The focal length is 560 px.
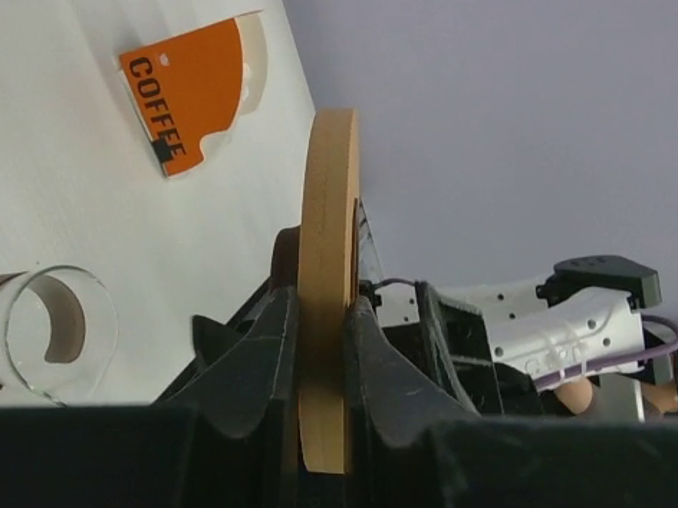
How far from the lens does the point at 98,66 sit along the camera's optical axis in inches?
19.74

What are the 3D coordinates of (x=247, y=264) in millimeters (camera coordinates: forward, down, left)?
(687, 13, 112)

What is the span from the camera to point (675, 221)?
0.87 m

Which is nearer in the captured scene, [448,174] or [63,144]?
[63,144]

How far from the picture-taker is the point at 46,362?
316 millimetres

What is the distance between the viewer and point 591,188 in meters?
0.88

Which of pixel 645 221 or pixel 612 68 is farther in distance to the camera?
pixel 645 221

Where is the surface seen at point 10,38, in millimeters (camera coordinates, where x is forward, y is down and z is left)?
(423, -171, 259)

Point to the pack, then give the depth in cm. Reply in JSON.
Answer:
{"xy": [191, 92], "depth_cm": 51.4}

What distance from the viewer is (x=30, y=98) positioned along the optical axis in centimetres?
43.5

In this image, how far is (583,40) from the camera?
2.548 ft

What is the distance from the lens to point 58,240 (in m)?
0.45

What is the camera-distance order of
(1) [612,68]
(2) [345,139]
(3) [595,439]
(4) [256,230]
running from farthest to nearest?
(1) [612,68] > (4) [256,230] > (2) [345,139] > (3) [595,439]

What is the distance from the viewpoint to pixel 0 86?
413 millimetres

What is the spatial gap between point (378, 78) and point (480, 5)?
0.614 ft

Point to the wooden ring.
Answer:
(326,280)

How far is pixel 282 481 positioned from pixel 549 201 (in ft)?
2.96

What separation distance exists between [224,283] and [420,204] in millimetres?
454

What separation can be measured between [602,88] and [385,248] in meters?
0.45
